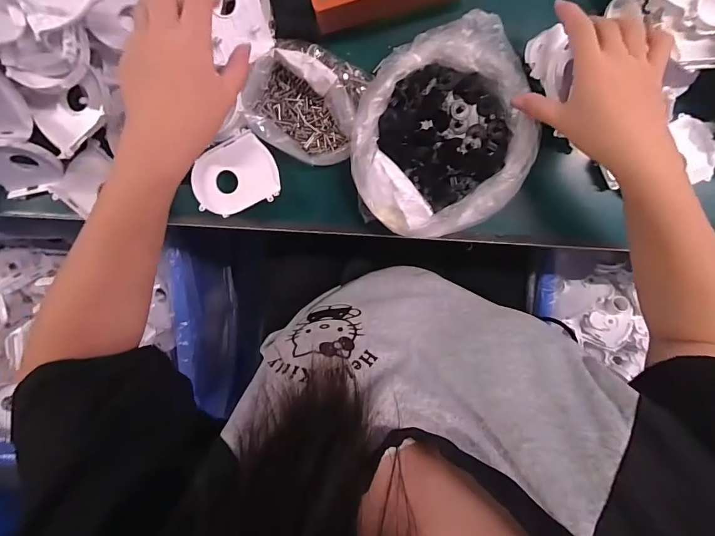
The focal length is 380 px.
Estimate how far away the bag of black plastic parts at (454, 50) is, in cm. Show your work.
Opposite edges: (445, 23), (444, 235)
True span ~ 20.8 cm
Apparent span = sqrt((445 - 444)**2 + (235 - 23)**2) = 212 px
Depth = focal length * true span / apparent span = 380 * 20.8 / 212 = 37.3 cm
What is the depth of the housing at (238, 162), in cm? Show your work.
Opposite edges: (192, 189), (274, 159)
True span ~ 9.0 cm
Apparent span = sqrt((274 - 192)**2 + (189 - 159)**2) = 87 px
Depth = focal length * true span / apparent span = 380 * 9.0 / 87 = 39.3 cm
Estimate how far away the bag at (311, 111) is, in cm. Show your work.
Opposite edges: (247, 81), (354, 123)
True span ~ 11.3 cm
Apparent span = sqrt((354 - 247)**2 + (123 - 81)**2) = 115 px
Depth = focal length * true span / apparent span = 380 * 11.3 / 115 = 37.3 cm
